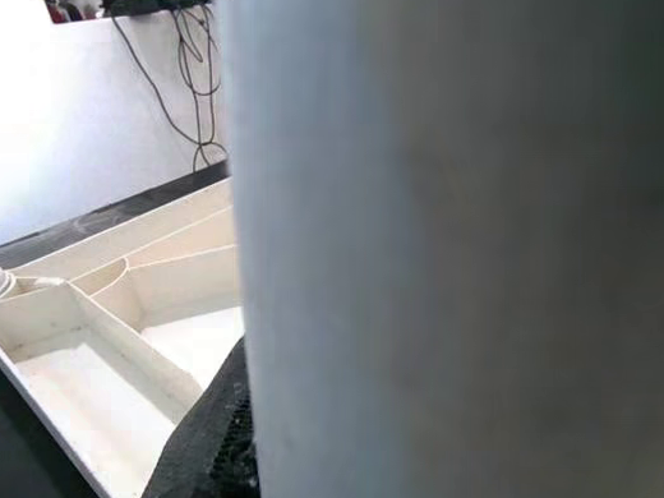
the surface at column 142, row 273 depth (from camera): 13.1 in
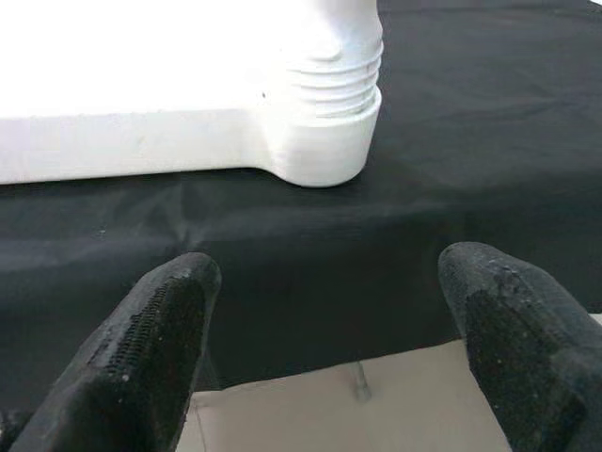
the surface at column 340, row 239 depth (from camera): 7.8 in
